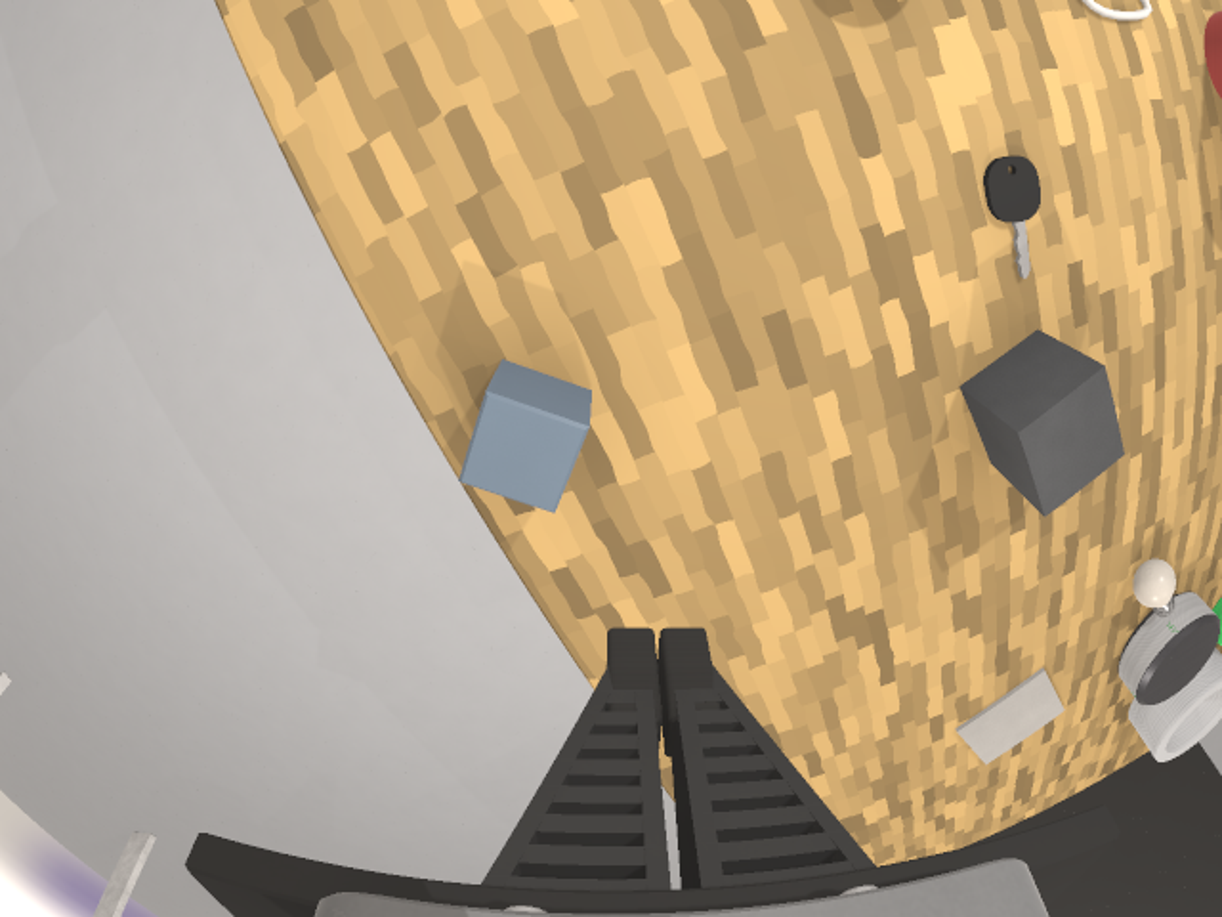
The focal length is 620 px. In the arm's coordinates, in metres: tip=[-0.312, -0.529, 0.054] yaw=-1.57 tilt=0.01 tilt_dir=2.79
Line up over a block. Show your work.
Block: at (527, 436)
Spot straight below the gripper: (630, 377)
Gap right in the picture ≈ -0.035 m
Gap up in the picture ≈ -0.008 m
Picture right, in the arm's axes = (cos(yaw), sin(yaw)) = (cos(-1.57), sin(-1.57)) = (0.001, -1.000)
Picture up, in the arm's axes = (-sin(yaw), cos(yaw)) = (1.000, 0.001)
Move = gap right × picture right + gap up × picture up = -0.035 × (0.001, -1.000) + (-0.008) × (1.000, 0.001) = (-0.008, 0.035) m
Target = tip + move = (-0.312, -0.529) + (-0.008, 0.035) = (-0.320, -0.494) m
Distance to move = √((-0.008)² + 0.035²) = 0.036 m
Already lined up (within 0.02 m)? 0.036 ≥ 0.02, so no
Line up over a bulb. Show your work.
Bulb: at (1156, 587)
Spot straight below the gripper: (630, 377)
Gap right in the picture ≈ 0.318 m
Gap up in the picture ≈ -0.101 m
Picture right, in the arm's axes = (cos(yaw), sin(yaw)) = (cos(-1.57), sin(-1.57)) = (0.001, -1.000)
Picture up, in the arm's axes = (-sin(yaw), cos(yaw)) = (1.000, 0.001)
Move = gap right × picture right + gap up × picture up = 0.318 × (0.001, -1.000) + (-0.101) × (1.000, 0.001) = (-0.101, -0.318) m
Target = tip + move = (-0.312, -0.529) + (-0.101, -0.318) = (-0.413, -0.847) m
Distance to move = √((-0.101)² + (-0.318)²) = 0.334 m
Already lined up (within 0.02 m)? 0.334 ≥ 0.02, so no
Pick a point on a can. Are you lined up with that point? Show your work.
Can: at (1169, 650)
Spot straight below the gripper: (630, 377)
Gap right in the picture ≈ 0.363 m
Gap up in the picture ≈ -0.151 m
Picture right, in the arm's axes = (cos(yaw), sin(yaw)) = (cos(-1.57), sin(-1.57)) = (0.001, -1.000)
Picture up, in the arm's axes = (-sin(yaw), cos(yaw)) = (1.000, 0.001)
Move = gap right × picture right + gap up × picture up = 0.363 × (0.001, -1.000) + (-0.151) × (1.000, 0.001) = (-0.151, -0.363) m
Target = tip + move = (-0.312, -0.529) + (-0.151, -0.363) = (-0.463, -0.892) m
Distance to move = √((-0.151)² + (-0.363)²) = 0.393 m
Lined up (within 0.02 m)? 0.393 ≥ 0.02, so no
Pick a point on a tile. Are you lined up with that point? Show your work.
Tile: at (1012, 717)
Spot straight below the gripper: (630, 377)
Gap right in the picture ≈ 0.272 m
Gap up in the picture ≈ -0.225 m
Picture right, in the arm's axes = (cos(yaw), sin(yaw)) = (cos(-1.57), sin(-1.57)) = (0.001, -1.000)
Picture up, in the arm's axes = (-sin(yaw), cos(yaw)) = (1.000, 0.001)
Move = gap right × picture right + gap up × picture up = 0.272 × (0.001, -1.000) + (-0.225) × (1.000, 0.001) = (-0.225, -0.272) m
Target = tip + move = (-0.312, -0.529) + (-0.225, -0.272) = (-0.537, -0.801) m
Distance to move = √((-0.225)² + (-0.272)²) = 0.353 m
Lined up (within 0.02 m)? 0.353 ≥ 0.02, so no
